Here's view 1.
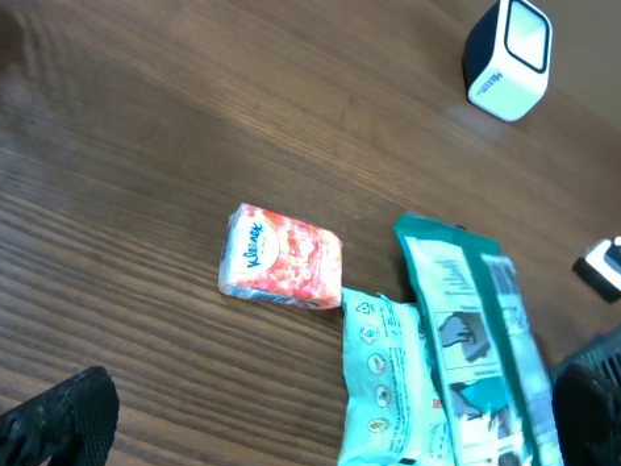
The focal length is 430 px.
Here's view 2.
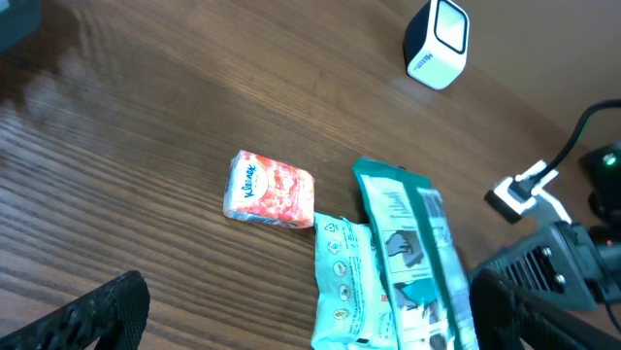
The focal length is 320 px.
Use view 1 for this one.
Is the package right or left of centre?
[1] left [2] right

[2]

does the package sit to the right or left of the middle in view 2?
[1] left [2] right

[2]

